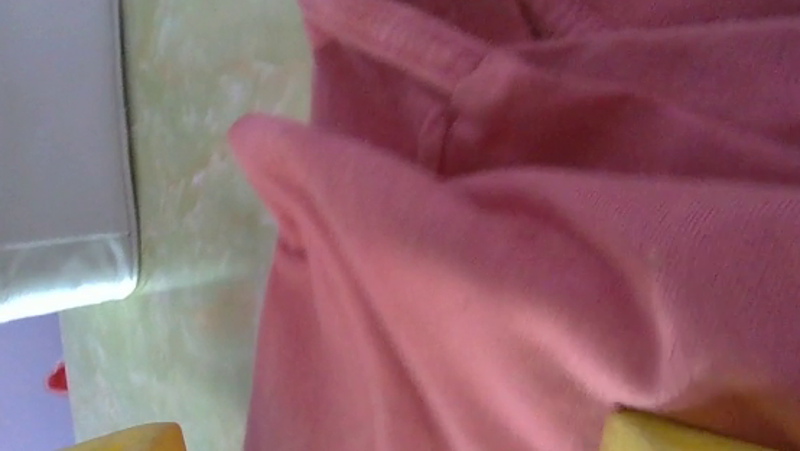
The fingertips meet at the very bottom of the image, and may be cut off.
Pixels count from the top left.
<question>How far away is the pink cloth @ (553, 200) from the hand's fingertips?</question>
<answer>approx. 5.3 cm</answer>
